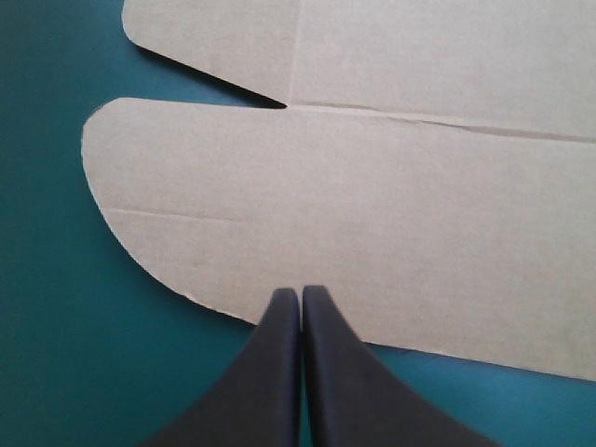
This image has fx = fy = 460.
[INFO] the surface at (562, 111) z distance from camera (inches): 7.9
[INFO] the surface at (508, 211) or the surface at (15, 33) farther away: surface at (15, 33)
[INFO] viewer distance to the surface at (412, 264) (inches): 7.7
